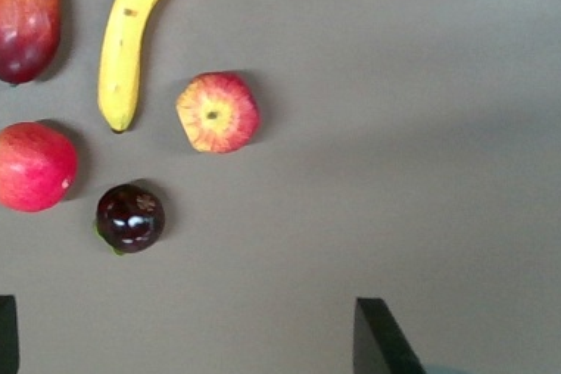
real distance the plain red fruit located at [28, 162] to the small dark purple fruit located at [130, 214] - 0.095 m
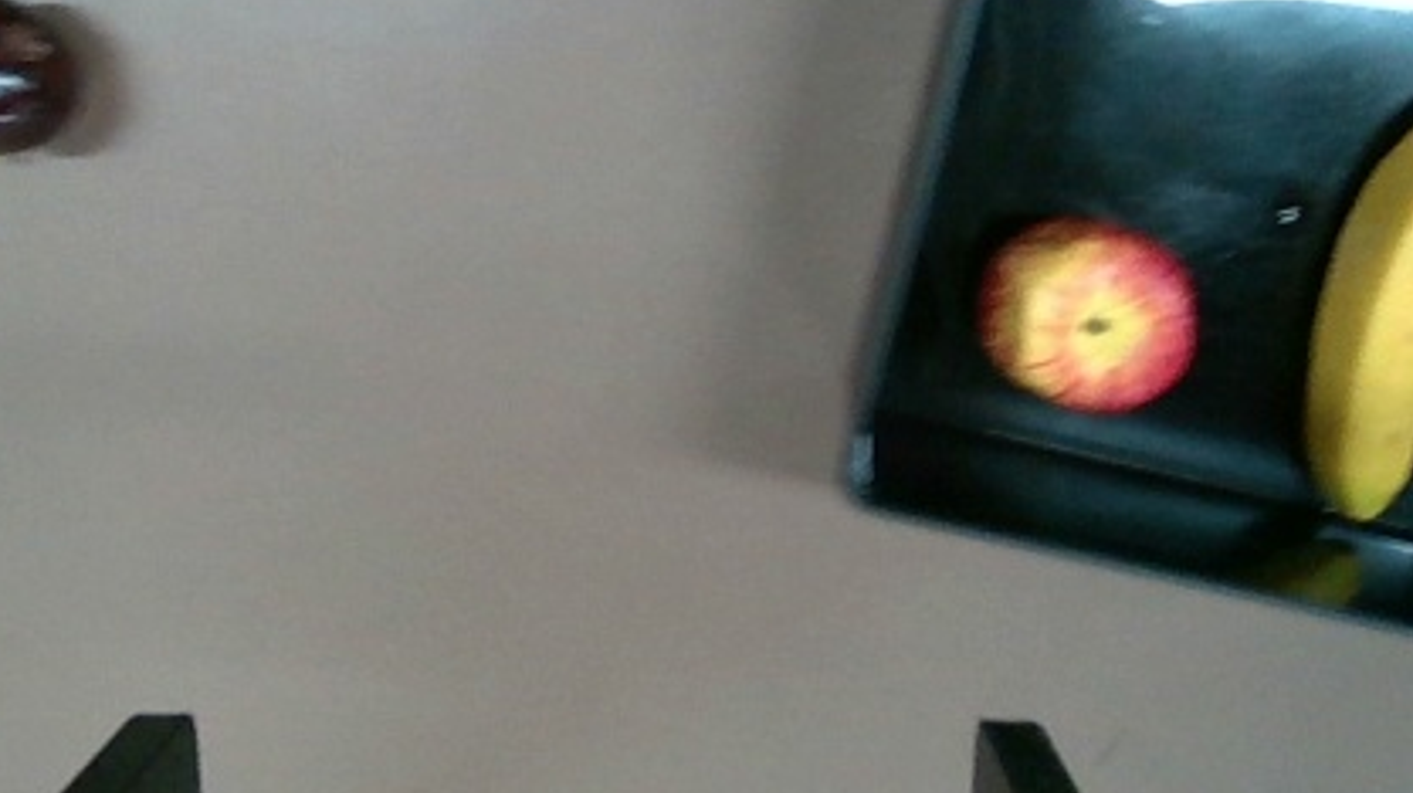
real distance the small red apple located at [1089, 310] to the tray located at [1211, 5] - 0.135 m
